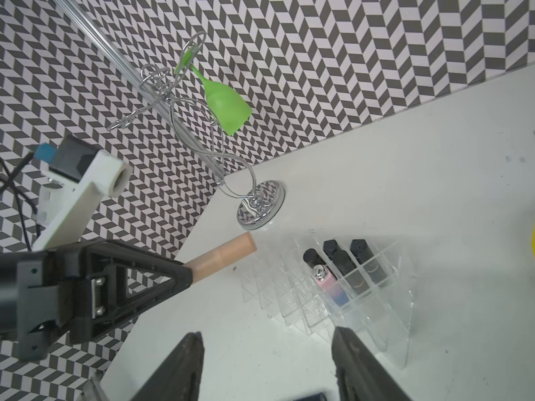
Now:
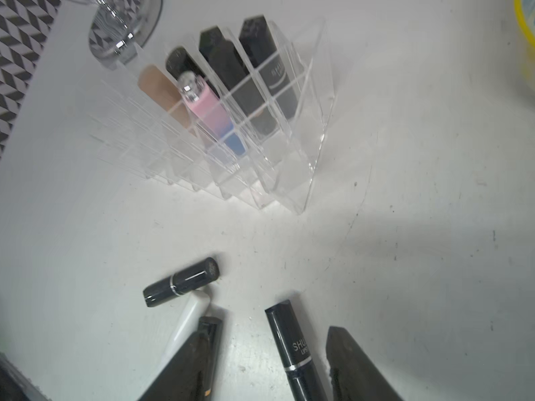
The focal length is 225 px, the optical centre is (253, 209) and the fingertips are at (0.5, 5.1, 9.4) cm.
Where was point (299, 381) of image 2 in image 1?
out of view
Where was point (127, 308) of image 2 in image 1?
out of view
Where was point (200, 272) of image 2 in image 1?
out of view
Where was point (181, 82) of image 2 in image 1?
[314, 270]
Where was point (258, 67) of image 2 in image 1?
[362, 264]
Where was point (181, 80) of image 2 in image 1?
[314, 269]
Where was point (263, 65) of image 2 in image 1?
[365, 263]
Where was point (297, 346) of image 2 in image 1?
out of view
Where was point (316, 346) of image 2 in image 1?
out of view
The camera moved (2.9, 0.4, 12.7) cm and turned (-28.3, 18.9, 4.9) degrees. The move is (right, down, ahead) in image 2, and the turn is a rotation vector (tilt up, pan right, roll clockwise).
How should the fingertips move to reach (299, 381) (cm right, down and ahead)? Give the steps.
Match in image 1: out of view, so can't triangulate
Depth by eye ≈ 14.8 cm
Right of the camera ≈ 3.0 cm
Down from the camera ≈ 10.5 cm
From the fingertips = (right, down, depth) − fingertips = (3.0, 10.5, 14.8) − (0.5, 5.1, 9.4) = (2.5, 5.4, 5.4) cm
Would closing now pinch that exact spot? no
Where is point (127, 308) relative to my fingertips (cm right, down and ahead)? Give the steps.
Match in image 1: out of view, so can't triangulate
Depth by eye ≈ 23.9 cm
Right of the camera ≈ -13.5 cm
Down from the camera ≈ 9.9 cm
From the fingertips = (right, down, depth) − fingertips = (-13.5, 9.9, 23.9) − (0.5, 5.1, 9.4) = (-14.0, 4.8, 14.5) cm
Would closing now pinch that exact spot? no
